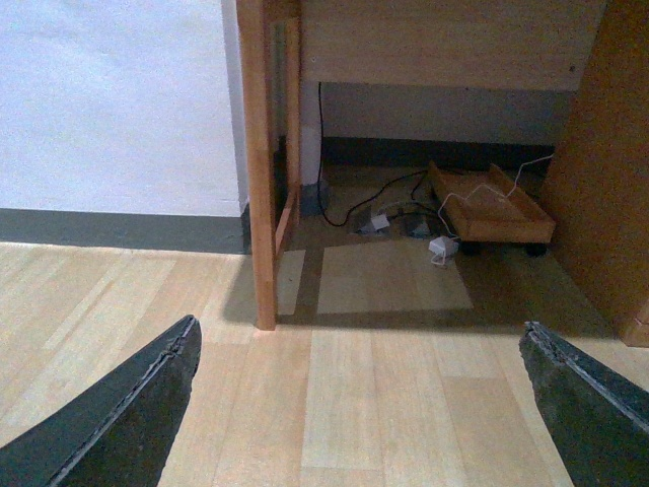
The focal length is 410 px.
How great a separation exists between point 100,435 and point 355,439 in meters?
0.637

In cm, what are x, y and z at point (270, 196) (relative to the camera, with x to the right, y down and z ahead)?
(-9.5, -9.3, 71.5)

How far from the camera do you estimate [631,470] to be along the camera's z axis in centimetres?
6.9

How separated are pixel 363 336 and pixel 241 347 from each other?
24.7 centimetres

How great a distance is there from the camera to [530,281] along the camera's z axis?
1005 millimetres

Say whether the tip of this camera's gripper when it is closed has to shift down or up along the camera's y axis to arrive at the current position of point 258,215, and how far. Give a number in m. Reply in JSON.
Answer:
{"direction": "up", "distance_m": 0.081}

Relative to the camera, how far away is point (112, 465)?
6.7 centimetres

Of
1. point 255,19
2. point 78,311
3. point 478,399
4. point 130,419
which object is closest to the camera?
point 130,419

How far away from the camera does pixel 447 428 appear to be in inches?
25.66

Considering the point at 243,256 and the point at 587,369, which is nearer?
the point at 587,369

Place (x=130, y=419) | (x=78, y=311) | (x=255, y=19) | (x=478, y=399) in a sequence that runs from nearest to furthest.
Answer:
(x=130, y=419) → (x=255, y=19) → (x=478, y=399) → (x=78, y=311)

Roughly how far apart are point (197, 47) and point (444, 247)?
0.772 m

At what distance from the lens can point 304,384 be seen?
0.728 metres

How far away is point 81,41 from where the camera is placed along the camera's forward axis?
90.6cm

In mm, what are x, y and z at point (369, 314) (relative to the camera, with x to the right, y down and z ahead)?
(100, 142, 894)

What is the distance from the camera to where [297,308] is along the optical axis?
0.902 metres

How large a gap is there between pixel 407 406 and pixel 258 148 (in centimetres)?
50.1

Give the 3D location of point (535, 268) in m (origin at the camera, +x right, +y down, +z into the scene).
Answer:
(0.554, 0.050, 1.053)

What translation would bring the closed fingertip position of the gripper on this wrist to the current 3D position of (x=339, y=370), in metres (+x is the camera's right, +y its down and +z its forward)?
(0.019, 0.206, 0.655)

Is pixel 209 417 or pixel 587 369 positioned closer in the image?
pixel 587 369

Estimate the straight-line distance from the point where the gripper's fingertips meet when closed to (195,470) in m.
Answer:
0.604

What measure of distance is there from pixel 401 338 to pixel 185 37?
0.809m

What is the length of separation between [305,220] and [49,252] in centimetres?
72.1

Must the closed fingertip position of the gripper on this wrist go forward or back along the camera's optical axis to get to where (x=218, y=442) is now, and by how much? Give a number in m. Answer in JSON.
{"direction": "forward", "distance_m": 0.524}

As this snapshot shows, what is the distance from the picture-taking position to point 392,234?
1.188m

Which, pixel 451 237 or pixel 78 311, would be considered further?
pixel 451 237

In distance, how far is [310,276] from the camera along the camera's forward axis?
100.1 centimetres
